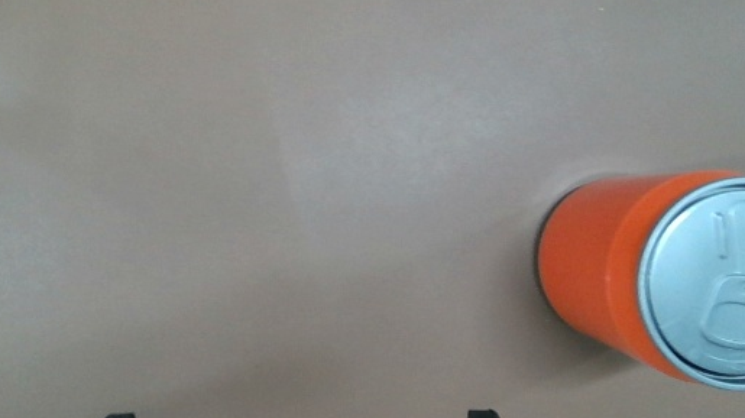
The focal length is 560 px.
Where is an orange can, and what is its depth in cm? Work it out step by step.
Position in the image: (670, 268)
Edges: (669, 175), (669, 373)
Size in pixels = 373 - 175 = 198 px
Actual size ~ 16.4 cm
Distance from the camera = focal length * actual size / size in pixels = 560 * 16.4 / 198 = 46.4 cm
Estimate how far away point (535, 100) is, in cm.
62.8
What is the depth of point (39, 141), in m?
0.63
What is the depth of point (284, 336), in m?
0.64
